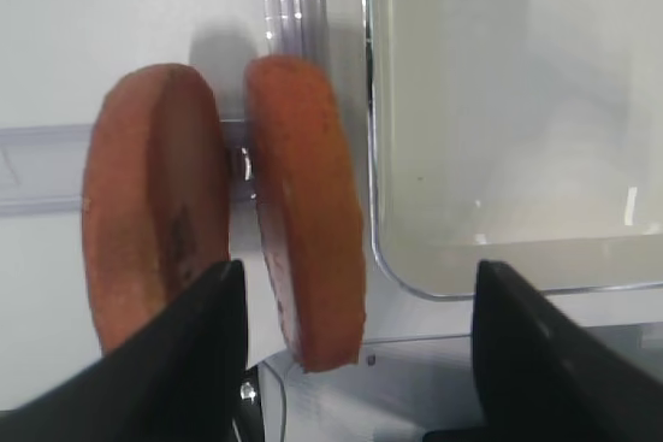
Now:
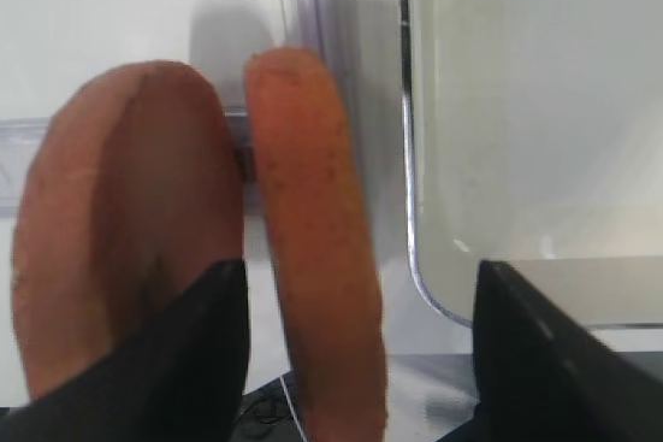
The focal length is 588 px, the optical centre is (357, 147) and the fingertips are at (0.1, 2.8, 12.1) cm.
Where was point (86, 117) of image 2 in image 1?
[133, 93]
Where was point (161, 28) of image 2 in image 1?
[165, 47]
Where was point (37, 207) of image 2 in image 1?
[103, 152]
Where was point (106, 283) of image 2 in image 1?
[155, 212]
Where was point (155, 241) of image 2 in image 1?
[182, 195]
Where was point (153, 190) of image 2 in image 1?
[179, 156]
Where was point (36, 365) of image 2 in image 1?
[102, 273]
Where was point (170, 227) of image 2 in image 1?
[189, 188]
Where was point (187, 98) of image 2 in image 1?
[198, 95]
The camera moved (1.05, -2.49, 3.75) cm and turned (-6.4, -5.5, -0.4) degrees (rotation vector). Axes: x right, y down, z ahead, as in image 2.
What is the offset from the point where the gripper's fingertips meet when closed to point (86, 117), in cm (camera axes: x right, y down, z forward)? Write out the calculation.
In image 1: (133, 93)
Lens distortion: small
Corrected for the turn = (133, 93) rotated by (6.4, 5.5, 0.4) degrees = (193, 27)
Shift in x = 193 - 86 = 107 px
Pixels from centre = 193 - 357 = -164 px
Depth = (focal length * move right - pixels from centre * move ahead) / shift = (588 * 1.05 - (-164) * 3.75) / 107 = (617.4 - (-615)) / 107 = 1232.4 / 107 = 11.5 cm
Right of the camera = (x - centre x) * depth / focal length = (86 - 357) * 11.5 / 588 = -5.3 cm
Down from the camera = (y - centre y) * depth / focal length = (117 - 147) * 11.5 / 588 = -0.6 cm
From the fingertips = (right, down, depth) - fingertips = (-5.3, -0.6, 11.5) - (0.1, 2.8, 12.1) = (-5.4, -3.4, -0.6) cm
Would the fingertips close on that exact spot? no
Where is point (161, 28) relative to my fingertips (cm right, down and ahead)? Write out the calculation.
In image 1: (165, 47)
Lens distortion: small
Corrected for the turn = (165, 47) rotated by (6.4, 5.5, 0.4) degrees = (223, -20)
Shift in x = 223 - 161 = 62 px
Pixels from centre = 223 - 357 = -134 px
Depth = (focal length * move right - pixels from centre * move ahead) / shift = (588 * 1.05 - (-134) * 3.75) / 62 = (617.4 - (-502.5)) / 62 = 1119.9 / 62 = 18.1 cm
Right of the camera = (x - centre x) * depth / focal length = (161 - 357) * 18.1 / 588 = -6.0 cm
Down from the camera = (y - centre y) * depth / focal length = (28 - 147) * 18.1 / 588 = -3.7 cm
From the fingertips = (right, down, depth) - fingertips = (-6.0, -3.7, 18.1) - (0.1, 2.8, 12.1) = (-6.1, -6.5, 6.0) cm
Would the fingertips close on that exact spot? no
